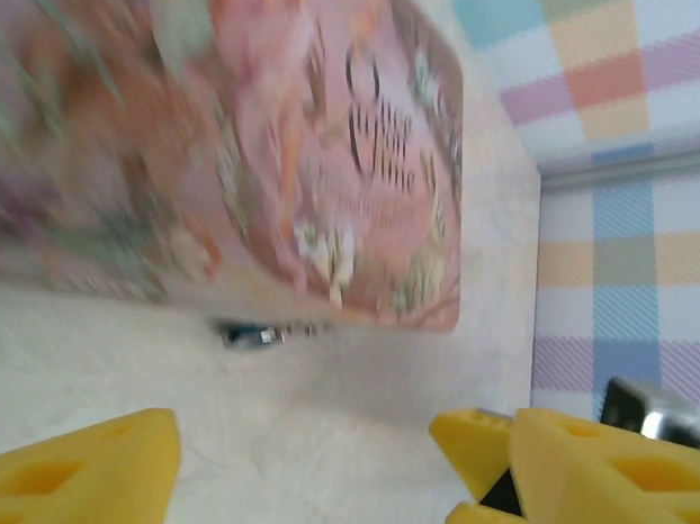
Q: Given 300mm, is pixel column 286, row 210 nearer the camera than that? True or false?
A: true
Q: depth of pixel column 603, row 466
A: Depth: 66mm.
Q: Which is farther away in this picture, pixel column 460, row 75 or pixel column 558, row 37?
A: That's pixel column 558, row 37.
